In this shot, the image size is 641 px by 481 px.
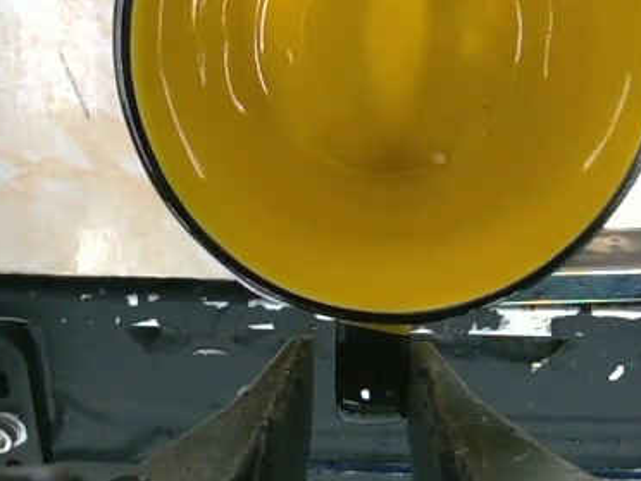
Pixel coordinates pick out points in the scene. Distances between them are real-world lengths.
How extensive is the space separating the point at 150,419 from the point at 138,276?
2.05 inches

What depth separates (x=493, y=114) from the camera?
154mm

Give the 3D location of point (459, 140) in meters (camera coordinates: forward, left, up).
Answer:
(0.161, -0.033, 0.024)

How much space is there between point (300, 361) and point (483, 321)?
10.4 centimetres

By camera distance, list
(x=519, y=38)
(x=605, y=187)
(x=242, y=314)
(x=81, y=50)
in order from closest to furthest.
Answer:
(x=605, y=187)
(x=519, y=38)
(x=81, y=50)
(x=242, y=314)

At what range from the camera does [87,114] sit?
0.199m

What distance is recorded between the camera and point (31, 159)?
20.5cm

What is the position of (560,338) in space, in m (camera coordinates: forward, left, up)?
(0.210, -0.077, -0.031)

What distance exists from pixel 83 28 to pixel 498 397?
0.169m

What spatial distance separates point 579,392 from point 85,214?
16.7 cm

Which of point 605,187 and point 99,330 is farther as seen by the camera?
point 99,330

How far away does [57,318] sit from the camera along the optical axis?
0.221 metres

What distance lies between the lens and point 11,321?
8.79 inches

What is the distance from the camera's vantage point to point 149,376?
225 mm

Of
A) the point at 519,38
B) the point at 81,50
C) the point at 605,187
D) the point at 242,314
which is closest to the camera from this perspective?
the point at 605,187

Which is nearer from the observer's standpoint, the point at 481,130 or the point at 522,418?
the point at 481,130

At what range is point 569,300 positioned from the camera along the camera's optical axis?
0.675 feet

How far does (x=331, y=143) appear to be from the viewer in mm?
167

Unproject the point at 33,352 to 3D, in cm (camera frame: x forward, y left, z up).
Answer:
(22.6, 9.5, -3.7)

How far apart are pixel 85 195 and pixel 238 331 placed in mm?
63

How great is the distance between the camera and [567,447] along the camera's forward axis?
22.2 centimetres

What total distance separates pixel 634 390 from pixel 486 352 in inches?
2.02

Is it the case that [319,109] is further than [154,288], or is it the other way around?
[154,288]
